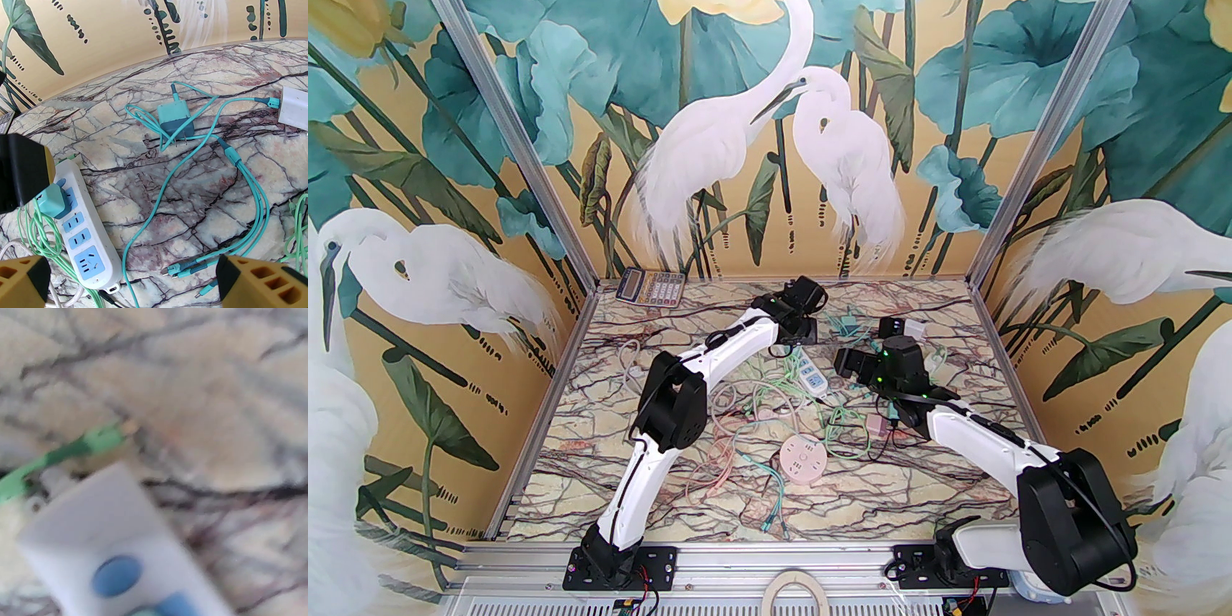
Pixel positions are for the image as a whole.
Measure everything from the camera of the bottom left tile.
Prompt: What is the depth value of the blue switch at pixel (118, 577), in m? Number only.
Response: 0.145

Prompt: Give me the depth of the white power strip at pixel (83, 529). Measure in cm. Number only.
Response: 14.5

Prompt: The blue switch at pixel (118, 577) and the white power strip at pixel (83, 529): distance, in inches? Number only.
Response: 0.8

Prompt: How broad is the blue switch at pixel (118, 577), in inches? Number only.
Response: 0.5

